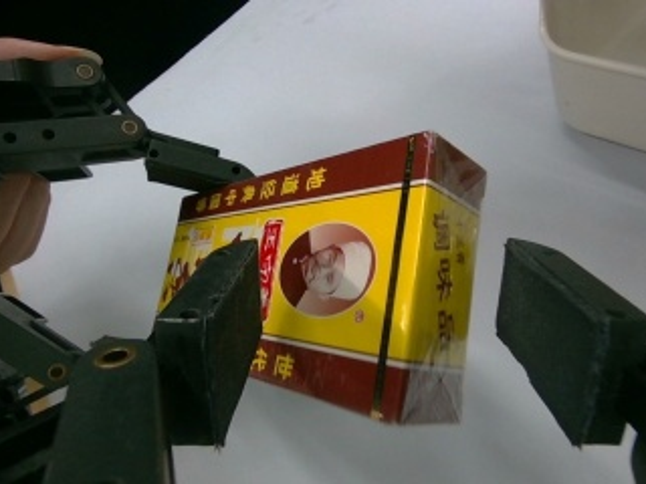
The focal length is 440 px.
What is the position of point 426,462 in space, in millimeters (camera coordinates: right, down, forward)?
(37, 79, 154)

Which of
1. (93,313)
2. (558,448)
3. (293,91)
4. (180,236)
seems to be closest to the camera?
(558,448)

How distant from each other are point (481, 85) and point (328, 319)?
0.207 m

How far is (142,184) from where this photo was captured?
34.1 cm

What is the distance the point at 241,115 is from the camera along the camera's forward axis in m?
0.340

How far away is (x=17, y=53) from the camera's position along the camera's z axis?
157 millimetres

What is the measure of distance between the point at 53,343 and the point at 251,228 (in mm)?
66

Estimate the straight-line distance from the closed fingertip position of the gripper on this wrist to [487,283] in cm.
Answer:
9.0

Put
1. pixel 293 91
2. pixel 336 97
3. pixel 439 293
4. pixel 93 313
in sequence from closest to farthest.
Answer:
pixel 439 293, pixel 93 313, pixel 336 97, pixel 293 91

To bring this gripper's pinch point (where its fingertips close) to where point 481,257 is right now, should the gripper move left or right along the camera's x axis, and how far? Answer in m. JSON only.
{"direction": "right", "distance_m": 0.055}

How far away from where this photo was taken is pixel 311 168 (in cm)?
11.4

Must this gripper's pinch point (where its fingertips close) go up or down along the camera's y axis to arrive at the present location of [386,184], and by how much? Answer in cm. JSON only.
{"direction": "up", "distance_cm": 1.9}

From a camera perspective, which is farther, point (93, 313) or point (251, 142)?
point (251, 142)

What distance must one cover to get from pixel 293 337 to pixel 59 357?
7.5 centimetres

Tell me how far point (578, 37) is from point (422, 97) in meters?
0.090

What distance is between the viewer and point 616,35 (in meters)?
0.212

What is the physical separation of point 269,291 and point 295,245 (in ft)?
0.047

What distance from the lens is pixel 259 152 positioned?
0.995ft

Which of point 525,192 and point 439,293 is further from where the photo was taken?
point 525,192

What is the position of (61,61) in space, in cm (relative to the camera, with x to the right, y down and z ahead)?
(-8.2, -5.7, 14.1)

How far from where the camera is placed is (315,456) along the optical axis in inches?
6.77

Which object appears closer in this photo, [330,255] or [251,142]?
[330,255]

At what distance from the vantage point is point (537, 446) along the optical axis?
0.466 feet

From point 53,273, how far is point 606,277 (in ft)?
1.123

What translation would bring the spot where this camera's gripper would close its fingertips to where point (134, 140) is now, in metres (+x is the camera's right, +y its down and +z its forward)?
(-0.075, -0.039, 0.032)

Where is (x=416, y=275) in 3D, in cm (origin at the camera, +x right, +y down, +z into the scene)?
(1.8, 0.6, 8.2)

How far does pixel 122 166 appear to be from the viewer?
37.1cm
